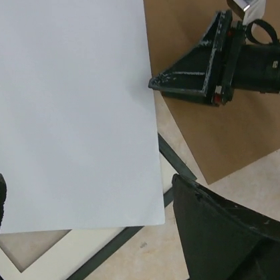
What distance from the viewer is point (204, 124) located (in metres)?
0.486

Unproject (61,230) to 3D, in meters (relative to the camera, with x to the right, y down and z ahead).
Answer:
(-0.120, 0.139, 0.426)

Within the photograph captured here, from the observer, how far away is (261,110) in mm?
507

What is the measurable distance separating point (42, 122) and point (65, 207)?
13.7cm

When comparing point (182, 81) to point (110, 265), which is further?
point (110, 265)

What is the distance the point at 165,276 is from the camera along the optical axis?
451mm

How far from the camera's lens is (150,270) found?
447 mm

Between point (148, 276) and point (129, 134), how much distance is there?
22.0 cm

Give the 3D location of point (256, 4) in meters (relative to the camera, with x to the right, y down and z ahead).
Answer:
(0.143, -0.170, 0.392)

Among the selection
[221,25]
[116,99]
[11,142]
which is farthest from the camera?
[116,99]

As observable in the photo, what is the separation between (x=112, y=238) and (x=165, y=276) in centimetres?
10.1

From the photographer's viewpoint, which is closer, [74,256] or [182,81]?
[182,81]

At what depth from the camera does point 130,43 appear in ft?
1.560

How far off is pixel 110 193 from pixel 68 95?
168mm

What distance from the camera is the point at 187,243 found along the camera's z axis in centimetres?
12.9

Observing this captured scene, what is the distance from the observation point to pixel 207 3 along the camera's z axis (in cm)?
50.8

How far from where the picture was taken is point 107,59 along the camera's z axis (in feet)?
1.528

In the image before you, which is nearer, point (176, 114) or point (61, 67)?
point (61, 67)

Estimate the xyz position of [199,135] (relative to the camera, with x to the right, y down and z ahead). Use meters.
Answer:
(0.091, -0.007, 0.483)

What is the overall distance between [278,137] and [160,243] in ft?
0.837

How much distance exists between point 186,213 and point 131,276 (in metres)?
0.360

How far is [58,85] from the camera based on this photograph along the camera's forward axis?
1.463 feet

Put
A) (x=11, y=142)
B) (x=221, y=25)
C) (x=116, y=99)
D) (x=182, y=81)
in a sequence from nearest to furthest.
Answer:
(x=221, y=25) < (x=182, y=81) < (x=11, y=142) < (x=116, y=99)
